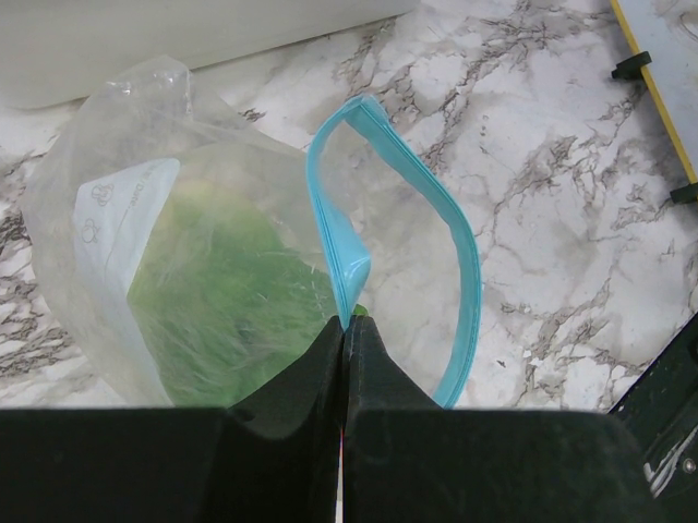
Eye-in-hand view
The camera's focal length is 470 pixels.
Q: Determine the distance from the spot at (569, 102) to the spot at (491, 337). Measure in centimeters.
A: 26.8
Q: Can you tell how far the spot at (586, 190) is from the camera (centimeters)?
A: 44.9
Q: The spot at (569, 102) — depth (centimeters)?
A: 47.6
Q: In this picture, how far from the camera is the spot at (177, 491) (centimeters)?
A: 3.1
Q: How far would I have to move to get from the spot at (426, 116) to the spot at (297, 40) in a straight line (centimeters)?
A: 13.2
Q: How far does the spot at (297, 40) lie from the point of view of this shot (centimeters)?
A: 41.5
